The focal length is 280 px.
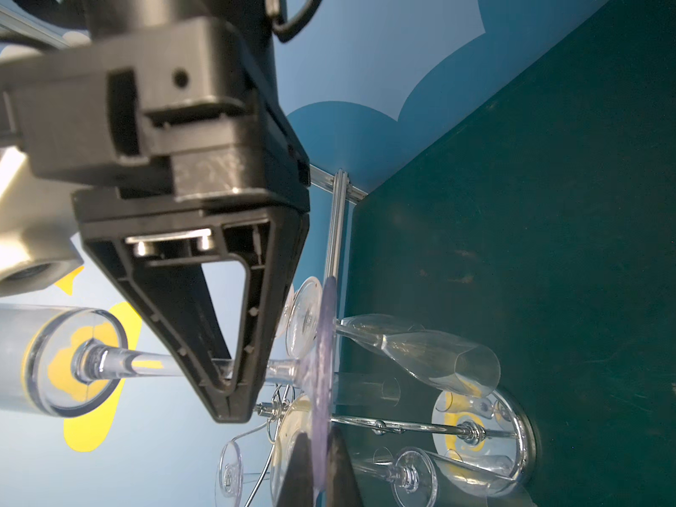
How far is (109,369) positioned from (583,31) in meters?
0.69

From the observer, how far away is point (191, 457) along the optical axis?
50.9 cm

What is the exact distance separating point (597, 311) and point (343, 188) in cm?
63.2

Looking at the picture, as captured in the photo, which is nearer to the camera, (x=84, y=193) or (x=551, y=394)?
(x=84, y=193)

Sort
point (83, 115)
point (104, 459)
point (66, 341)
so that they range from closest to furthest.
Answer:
point (83, 115) → point (66, 341) → point (104, 459)

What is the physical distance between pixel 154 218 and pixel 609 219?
48.6 cm

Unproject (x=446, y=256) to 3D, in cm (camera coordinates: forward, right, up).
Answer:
(56.3, 20.3, -0.9)

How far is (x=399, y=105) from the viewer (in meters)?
0.67

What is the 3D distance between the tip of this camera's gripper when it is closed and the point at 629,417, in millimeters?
388

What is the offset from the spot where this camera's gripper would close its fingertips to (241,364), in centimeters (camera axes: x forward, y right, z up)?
(0.3, -2.4, 2.4)

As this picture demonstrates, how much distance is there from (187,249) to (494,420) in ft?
1.46

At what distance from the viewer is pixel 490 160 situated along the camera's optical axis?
55.0 cm

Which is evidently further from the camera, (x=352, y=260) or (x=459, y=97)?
(x=352, y=260)

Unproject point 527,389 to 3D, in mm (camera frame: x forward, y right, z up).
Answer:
(384, 248, -169)

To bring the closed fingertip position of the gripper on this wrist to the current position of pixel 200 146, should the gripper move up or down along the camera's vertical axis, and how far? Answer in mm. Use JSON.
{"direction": "up", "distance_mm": 81}

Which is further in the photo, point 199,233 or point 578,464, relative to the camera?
point 578,464

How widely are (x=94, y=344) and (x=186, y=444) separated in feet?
1.84

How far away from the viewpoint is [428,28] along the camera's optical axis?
0.54 metres

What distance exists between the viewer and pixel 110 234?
74mm

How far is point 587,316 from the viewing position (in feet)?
1.19

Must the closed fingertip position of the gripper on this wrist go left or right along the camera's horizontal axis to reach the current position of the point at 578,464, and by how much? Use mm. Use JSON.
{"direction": "right", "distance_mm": 275}

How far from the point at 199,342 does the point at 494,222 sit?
515mm

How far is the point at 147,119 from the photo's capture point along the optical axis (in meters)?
0.06

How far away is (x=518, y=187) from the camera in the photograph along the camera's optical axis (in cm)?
48.9

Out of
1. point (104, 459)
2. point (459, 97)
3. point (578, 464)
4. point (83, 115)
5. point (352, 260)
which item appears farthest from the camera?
point (352, 260)

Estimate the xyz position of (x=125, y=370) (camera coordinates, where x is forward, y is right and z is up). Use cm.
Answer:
(10.0, -8.3, -4.2)

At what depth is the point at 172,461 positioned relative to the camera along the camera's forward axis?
0.49 m
